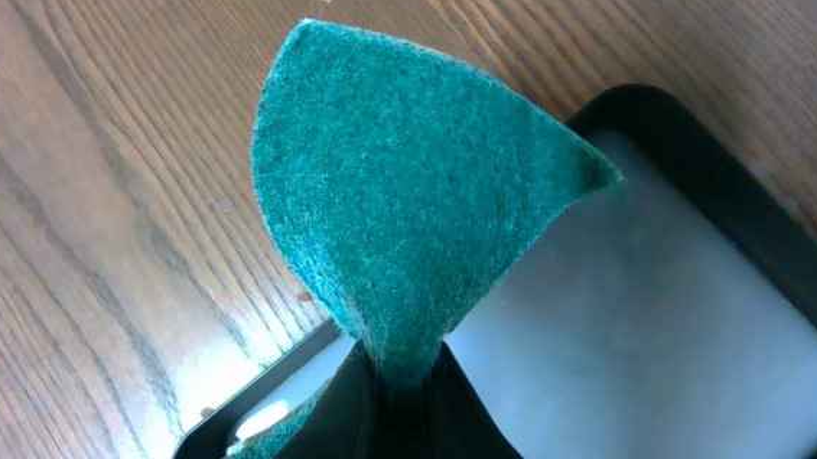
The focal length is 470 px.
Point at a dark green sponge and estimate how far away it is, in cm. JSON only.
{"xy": [420, 172], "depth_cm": 8.4}
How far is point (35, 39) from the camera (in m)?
0.265
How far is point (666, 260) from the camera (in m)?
0.220
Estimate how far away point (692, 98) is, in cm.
23.3
